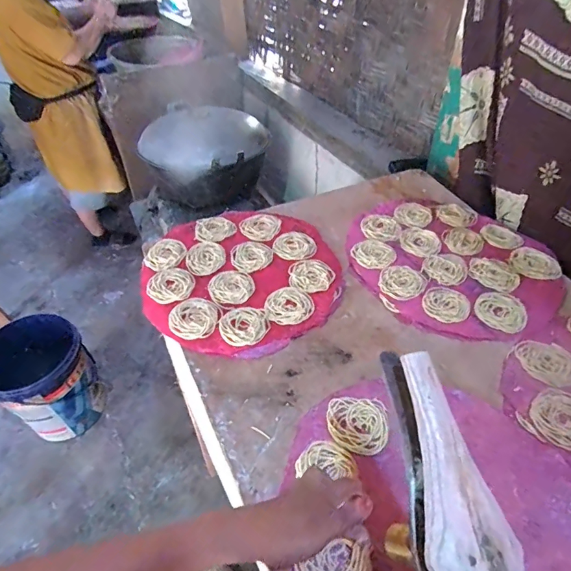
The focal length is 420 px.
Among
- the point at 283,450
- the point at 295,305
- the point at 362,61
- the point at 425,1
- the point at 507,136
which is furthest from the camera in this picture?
the point at 362,61

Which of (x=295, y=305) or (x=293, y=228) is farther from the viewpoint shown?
(x=293, y=228)

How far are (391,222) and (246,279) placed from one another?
1.044 feet

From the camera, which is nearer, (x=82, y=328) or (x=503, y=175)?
(x=503, y=175)

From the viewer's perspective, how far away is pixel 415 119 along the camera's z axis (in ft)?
3.939

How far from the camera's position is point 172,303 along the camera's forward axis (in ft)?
2.237

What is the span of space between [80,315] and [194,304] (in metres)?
1.545

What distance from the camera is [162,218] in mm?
1634

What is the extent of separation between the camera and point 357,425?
533 millimetres

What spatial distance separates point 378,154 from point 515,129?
0.582 metres

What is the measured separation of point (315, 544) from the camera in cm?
36.1

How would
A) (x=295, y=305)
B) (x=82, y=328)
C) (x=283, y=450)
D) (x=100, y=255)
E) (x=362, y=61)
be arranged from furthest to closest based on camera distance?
(x=100, y=255) → (x=82, y=328) → (x=362, y=61) → (x=295, y=305) → (x=283, y=450)

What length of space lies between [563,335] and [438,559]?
47.8 cm

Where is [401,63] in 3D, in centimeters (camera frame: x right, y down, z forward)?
(32.4, -62.2, 118.1)

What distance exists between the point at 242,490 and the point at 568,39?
0.791 m

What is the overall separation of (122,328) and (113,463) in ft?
2.015

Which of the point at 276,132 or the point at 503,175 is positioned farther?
the point at 276,132

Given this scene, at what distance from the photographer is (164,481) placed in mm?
1411

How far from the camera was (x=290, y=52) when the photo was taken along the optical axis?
5.647 feet

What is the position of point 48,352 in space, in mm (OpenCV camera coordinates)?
(-745, 212, 1331)

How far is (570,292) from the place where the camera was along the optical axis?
696mm

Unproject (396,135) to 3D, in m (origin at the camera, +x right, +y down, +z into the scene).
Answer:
(0.340, -0.459, 1.291)

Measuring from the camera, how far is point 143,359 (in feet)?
5.660
